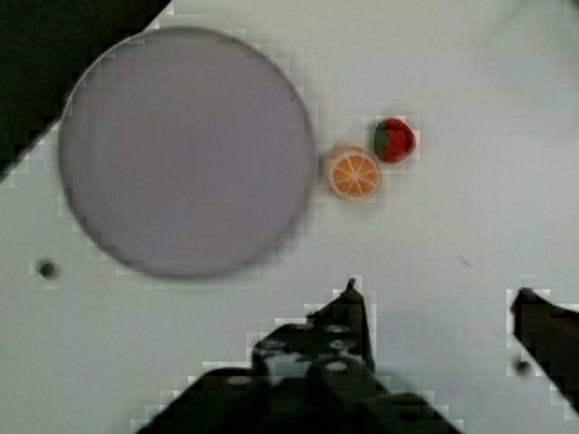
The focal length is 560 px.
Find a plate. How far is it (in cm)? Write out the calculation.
Position in the image: (187, 150)
Endpoints: (188, 28), (188, 277)
Size in pixels = 277 - 28 = 249 px
Real size ≈ 23.3 cm
Depth = focal length · real size / size in pixels = 560 · 23.3 / 249 = 52.4 cm
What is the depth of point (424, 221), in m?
0.546
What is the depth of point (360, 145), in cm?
54.8
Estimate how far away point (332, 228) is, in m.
0.542
